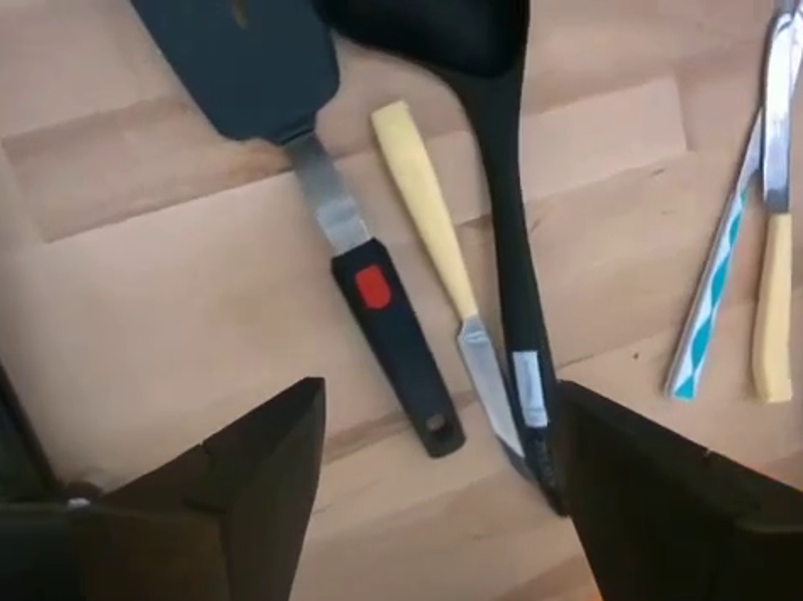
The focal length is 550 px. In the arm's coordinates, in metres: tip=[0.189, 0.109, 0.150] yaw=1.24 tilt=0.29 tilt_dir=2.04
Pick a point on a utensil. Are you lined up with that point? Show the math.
Utensil: pixel (253, 60)
Going straight down, the gripper lands at: (352, 303)
Gap right in the picture ~ -0.040 m
Gap up in the picture ~ 0.105 m
Picture right, in the arm's axes = (cos(yaw), sin(yaw)) = (cos(1.24), sin(1.24)) = (0.325, 0.946)
Picture up, in the arm's axes = (-sin(yaw), cos(yaw)) = (-0.946, 0.325)
Move = gap right * picture right + gap up * picture up = -0.040 * (0.325, 0.946) + 0.105 * (-0.946, 0.325) = (-0.112, -0.004) m
Target = tip + move = (0.189, 0.109) + (-0.112, -0.004) = (0.077, 0.105) m
Length of the move = sqrt((-0.112)**2 + (-0.004)**2) = 0.112 m
Lined up (within 0.02 m)? 0.112 >= 0.02, so no
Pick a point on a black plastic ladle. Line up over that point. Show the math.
Black plastic ladle: pixel (459, 36)
Going straight down, the gripper lands at: (352, 303)
Gap right in the picture ~ 0.050 m
Gap up in the picture ~ 0.117 m
Picture right, in the arm's axes = (cos(yaw), sin(yaw)) = (cos(1.24), sin(1.24)) = (0.325, 0.946)
Picture up, in the arm's axes = (-sin(yaw), cos(yaw)) = (-0.946, 0.325)
Move = gap right * picture right + gap up * picture up = 0.050 * (0.325, 0.946) + 0.117 * (-0.946, 0.325) = (-0.094, 0.085) m
Target = tip + move = (0.189, 0.109) + (-0.094, 0.085) = (0.095, 0.194) m
Length of the move = sqrt((-0.094)**2 + 0.085**2) = 0.127 m
Lined up before the move (within 0.02 m)? 0.127 >= 0.02, so no
